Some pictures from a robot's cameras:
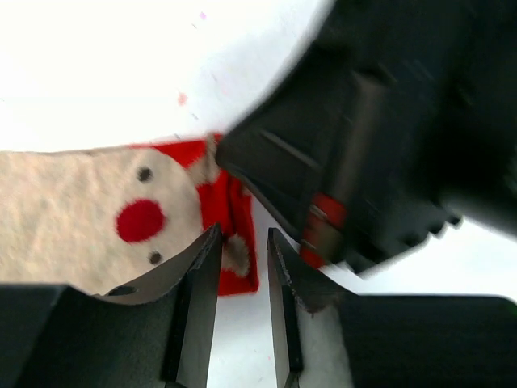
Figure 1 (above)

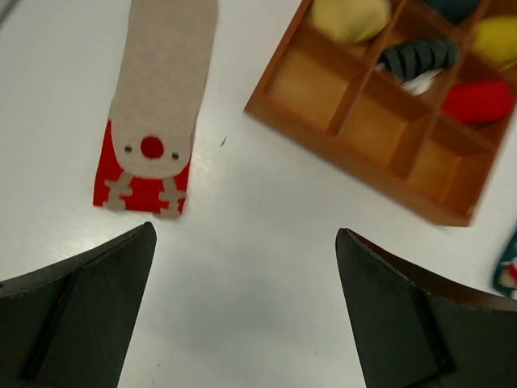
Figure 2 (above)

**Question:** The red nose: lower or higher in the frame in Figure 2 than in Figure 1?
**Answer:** Higher.

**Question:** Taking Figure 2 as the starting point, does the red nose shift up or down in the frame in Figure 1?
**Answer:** Down.

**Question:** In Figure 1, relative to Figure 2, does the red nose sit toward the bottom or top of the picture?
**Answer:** Bottom.

